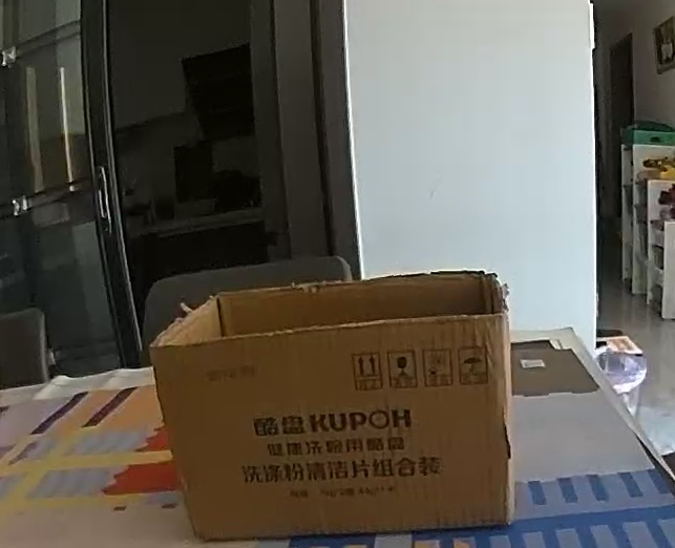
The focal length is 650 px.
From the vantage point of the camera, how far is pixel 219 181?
3285mm

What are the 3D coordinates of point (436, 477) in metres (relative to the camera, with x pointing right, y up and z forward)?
(0.063, -0.131, 0.401)

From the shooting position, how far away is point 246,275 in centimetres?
109.4

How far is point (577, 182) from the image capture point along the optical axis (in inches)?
61.22

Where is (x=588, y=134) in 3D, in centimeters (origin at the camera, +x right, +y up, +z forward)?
(59.9, 37.6, 152.8)

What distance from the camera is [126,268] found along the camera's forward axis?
193.5 cm

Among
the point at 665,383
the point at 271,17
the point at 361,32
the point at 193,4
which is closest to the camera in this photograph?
the point at 361,32

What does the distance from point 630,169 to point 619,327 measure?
1269mm

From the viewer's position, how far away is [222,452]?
0.423 m

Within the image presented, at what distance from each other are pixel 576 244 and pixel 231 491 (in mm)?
1359

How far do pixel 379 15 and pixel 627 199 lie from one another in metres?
3.200

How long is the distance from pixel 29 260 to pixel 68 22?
771 mm

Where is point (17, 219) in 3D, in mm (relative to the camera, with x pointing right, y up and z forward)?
(-1073, 249, 1994)

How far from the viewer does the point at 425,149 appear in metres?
1.605

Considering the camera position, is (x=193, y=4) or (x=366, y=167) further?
(x=193, y=4)

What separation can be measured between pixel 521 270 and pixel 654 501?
124.9 centimetres

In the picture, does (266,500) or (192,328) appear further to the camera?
(192,328)

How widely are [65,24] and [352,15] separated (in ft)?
3.077

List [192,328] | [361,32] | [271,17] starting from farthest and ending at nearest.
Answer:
[271,17] → [361,32] → [192,328]

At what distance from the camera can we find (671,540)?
353 mm

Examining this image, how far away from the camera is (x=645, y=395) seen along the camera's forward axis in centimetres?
244.4

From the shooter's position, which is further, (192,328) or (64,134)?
(64,134)

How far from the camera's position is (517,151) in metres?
1.569
